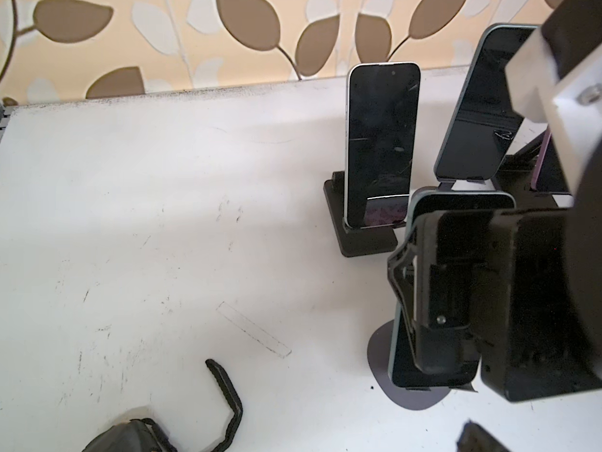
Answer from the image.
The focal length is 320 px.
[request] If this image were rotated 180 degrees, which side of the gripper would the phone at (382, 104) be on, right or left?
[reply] left
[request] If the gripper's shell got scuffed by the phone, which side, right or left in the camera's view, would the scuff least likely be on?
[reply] left
